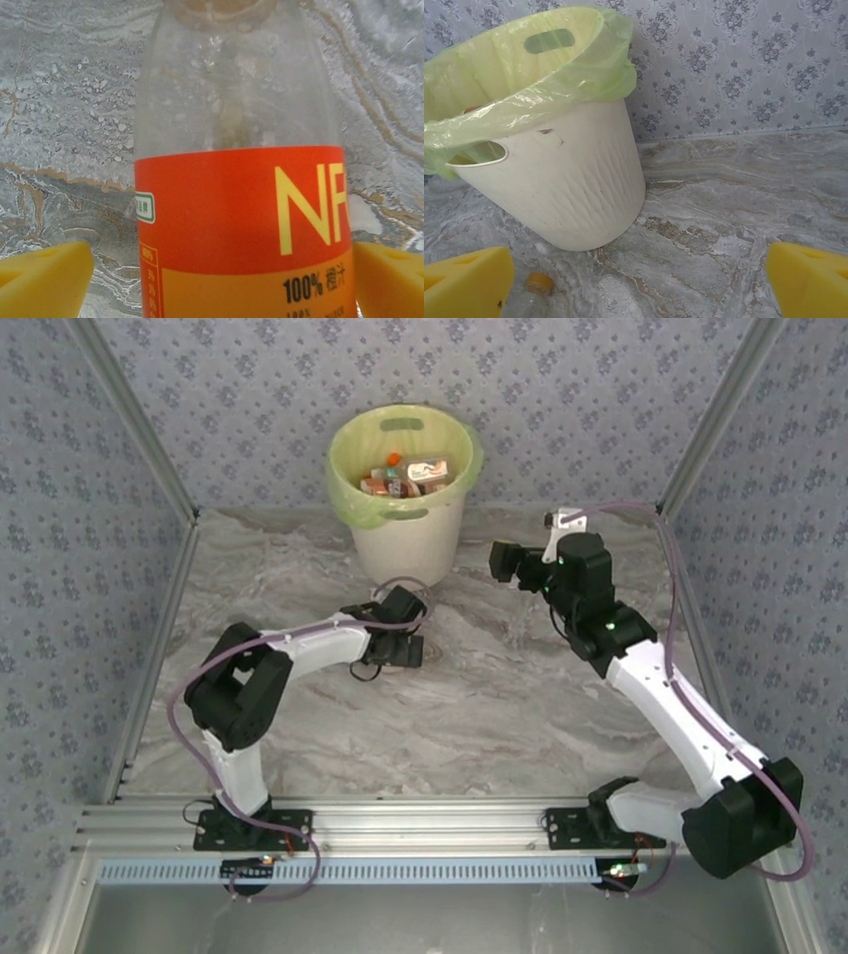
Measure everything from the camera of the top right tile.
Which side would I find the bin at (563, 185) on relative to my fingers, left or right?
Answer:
The answer is left.
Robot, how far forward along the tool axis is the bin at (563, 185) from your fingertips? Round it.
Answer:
Roughly 19 centimetres ahead of the tips.
